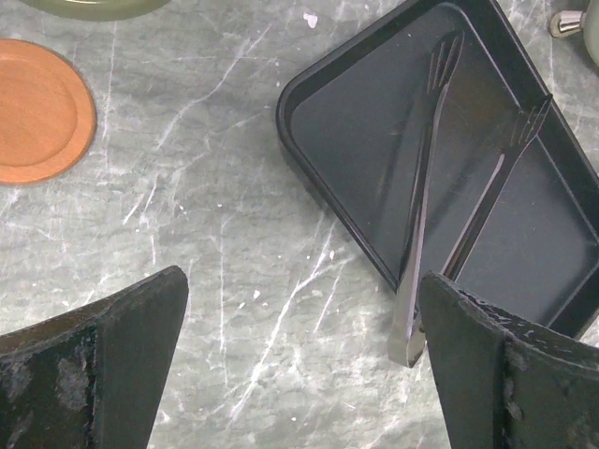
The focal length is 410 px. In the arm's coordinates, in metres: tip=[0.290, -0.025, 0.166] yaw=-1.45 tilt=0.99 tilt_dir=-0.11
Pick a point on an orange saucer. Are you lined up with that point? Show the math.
Orange saucer: at (8, 109)
Spot straight below the gripper: (238, 262)
Error right in the picture ~ -0.147 m
Error up in the picture ~ 0.095 m
Picture right, in the arm's axes = (cos(yaw), sin(yaw)) = (cos(-1.45), sin(-1.45)) = (0.121, -0.993)
Picture up, in the arm's axes = (-sin(yaw), cos(yaw)) = (0.993, 0.121)
Move = error right * picture right + error up * picture up = -0.147 * (0.121, -0.993) + 0.095 * (0.993, 0.121) = (0.077, 0.157) m
New position = tip + move = (0.290, -0.025) + (0.077, 0.157) = (0.367, 0.132) m
Length of the move = sqrt(0.077**2 + 0.157**2) = 0.175 m
Lined up (within 0.02 m)? 0.175 >= 0.02, so no
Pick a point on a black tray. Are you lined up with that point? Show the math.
Black tray: at (551, 253)
Spot straight below the gripper: (238, 262)
Error right in the picture ~ 0.311 m
Error up in the picture ~ 0.011 m
Picture right, in the arm's axes = (cos(yaw), sin(yaw)) = (cos(-1.45), sin(-1.45)) = (0.121, -0.993)
Picture up, in the arm's axes = (-sin(yaw), cos(yaw)) = (0.993, 0.121)
Move = error right * picture right + error up * picture up = 0.311 * (0.121, -0.993) + 0.011 * (0.993, 0.121) = (0.049, -0.307) m
New position = tip + move = (0.290, -0.025) + (0.049, -0.307) = (0.339, -0.332) m
Length of the move = sqrt(0.049**2 + (-0.307)**2) = 0.311 m
Lined up (within 0.02 m)? 0.311 >= 0.02, so no
